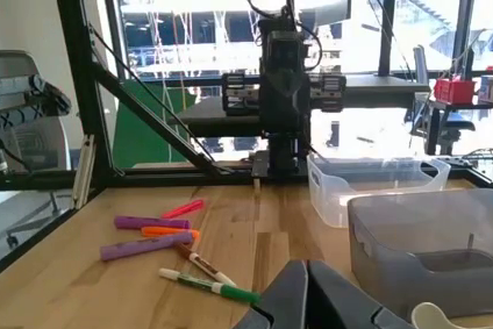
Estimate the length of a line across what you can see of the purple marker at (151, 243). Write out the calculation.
True size ≈ 12.0 cm
Edge pixels: (100, 254), (192, 235)
Size in pixels = √((192 - 100)² + (254 - 235)²) = 94 px
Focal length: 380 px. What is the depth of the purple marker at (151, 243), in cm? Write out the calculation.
Distance from the camera = focal length × true size / size in pixels = 380 × 12.0 / 94 = 48.5 cm
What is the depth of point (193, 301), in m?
0.402
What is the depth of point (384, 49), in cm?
154.5
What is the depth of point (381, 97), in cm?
119.1
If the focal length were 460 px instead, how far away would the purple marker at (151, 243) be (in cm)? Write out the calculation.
Distance from the camera = focal length × true size / size in pixels = 460 × 12.0 / 94 = 58.7 cm
